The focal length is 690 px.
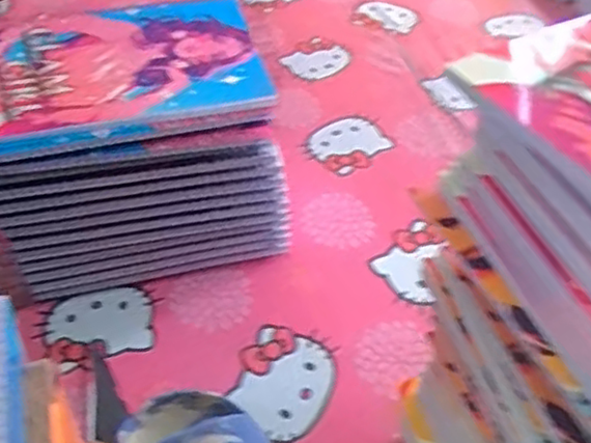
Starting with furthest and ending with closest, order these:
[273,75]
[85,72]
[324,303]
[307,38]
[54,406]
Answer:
1. [307,38]
2. [273,75]
3. [324,303]
4. [85,72]
5. [54,406]

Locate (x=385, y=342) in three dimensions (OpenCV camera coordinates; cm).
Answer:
(6.6, 8.9, 51.0)

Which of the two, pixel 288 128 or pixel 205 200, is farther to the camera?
pixel 288 128

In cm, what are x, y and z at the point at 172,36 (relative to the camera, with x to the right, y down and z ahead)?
(-9.2, -13.8, 51.4)

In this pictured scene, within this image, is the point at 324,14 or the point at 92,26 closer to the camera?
the point at 92,26

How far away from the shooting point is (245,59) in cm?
49.7

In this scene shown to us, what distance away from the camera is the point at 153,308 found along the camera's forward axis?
53.0 centimetres

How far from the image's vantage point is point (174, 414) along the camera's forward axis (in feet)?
1.46

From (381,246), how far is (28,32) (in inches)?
12.67

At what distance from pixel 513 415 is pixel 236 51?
1.074 ft

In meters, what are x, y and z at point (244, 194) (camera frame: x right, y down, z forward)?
(-0.037, -0.020, 0.499)

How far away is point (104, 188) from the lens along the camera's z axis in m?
0.47

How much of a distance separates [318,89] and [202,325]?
327 mm

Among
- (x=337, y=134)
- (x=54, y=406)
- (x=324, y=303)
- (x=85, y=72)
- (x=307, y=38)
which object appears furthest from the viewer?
(x=307, y=38)

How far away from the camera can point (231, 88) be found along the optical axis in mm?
466

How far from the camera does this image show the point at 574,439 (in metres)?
0.27

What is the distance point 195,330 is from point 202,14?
243 mm

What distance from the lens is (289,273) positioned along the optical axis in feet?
1.83

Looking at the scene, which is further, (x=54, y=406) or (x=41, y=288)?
(x=41, y=288)

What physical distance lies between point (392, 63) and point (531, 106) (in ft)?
1.86

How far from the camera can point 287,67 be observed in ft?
2.53

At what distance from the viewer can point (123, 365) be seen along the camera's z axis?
495mm

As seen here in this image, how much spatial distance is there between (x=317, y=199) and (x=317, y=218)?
0.079 ft
